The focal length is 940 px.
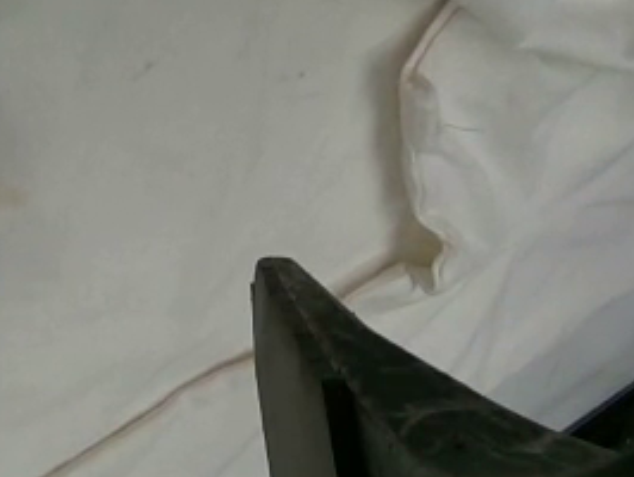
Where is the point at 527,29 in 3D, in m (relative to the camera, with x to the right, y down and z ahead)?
(0.058, -0.059, 0.273)

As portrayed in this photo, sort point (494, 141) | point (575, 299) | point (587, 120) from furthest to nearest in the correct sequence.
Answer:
1. point (575, 299)
2. point (587, 120)
3. point (494, 141)

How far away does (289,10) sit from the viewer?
0.773ft

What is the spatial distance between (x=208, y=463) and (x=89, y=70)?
160 mm

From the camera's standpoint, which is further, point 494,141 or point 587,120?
point 587,120

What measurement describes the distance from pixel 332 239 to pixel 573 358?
0.229m

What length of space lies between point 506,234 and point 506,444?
0.950 feet

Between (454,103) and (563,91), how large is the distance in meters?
0.061

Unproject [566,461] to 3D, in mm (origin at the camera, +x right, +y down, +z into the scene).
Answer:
(17, 16, 73)

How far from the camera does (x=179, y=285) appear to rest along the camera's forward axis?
10.27 inches

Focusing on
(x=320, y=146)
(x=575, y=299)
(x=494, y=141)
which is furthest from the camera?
(x=575, y=299)

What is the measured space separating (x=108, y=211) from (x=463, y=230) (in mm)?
148

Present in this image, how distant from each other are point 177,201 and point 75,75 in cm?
5.3

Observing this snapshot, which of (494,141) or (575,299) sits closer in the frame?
(494,141)

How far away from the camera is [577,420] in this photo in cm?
54.8

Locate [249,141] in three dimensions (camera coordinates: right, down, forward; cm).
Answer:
(-1.8, -2.6, 25.0)

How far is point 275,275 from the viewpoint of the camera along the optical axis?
0.436ft

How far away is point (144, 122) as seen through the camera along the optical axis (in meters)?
0.221

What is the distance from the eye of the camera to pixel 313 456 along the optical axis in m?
0.098

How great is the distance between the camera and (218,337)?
0.285 metres

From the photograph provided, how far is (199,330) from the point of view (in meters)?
0.277

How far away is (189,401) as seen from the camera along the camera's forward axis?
0.289 m
